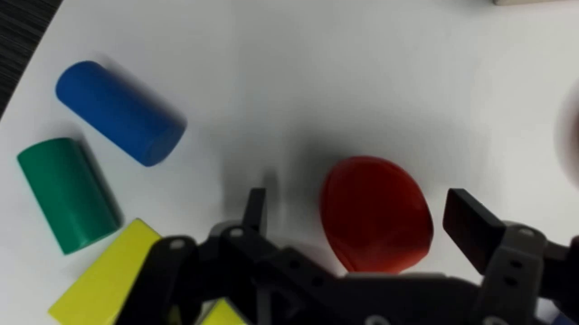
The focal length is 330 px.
So how far away from us is the surface at column 489, row 298 in this picture? ~7.7 cm
Does the surface at column 178, row 191 appear closer to the camera than the red plushie located at column 375, row 216 in this picture? Answer yes or no. no
How far into the scene is the surface at column 296, row 139, counting from the camera? ~19.2 cm
